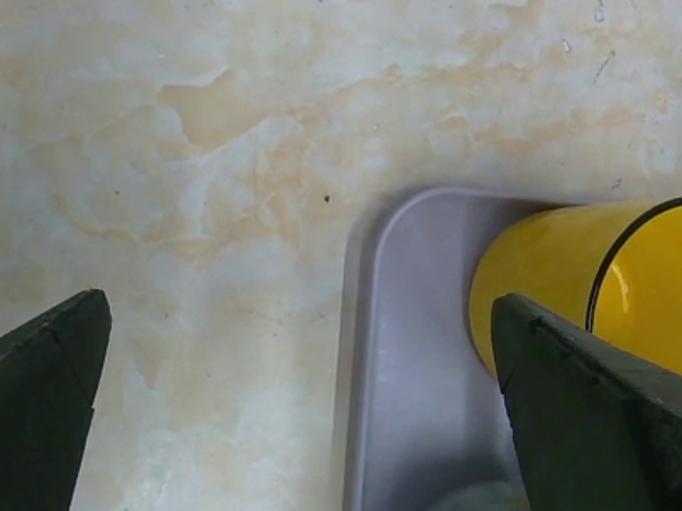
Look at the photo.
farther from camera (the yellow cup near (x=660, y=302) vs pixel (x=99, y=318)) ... yellow cup near (x=660, y=302)
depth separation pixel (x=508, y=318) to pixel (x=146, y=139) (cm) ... 10.8
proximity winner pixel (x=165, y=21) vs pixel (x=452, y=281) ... pixel (x=165, y=21)
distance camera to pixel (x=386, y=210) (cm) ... 28.0
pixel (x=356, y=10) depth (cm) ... 27.4
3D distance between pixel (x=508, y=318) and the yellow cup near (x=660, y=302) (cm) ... 17.0
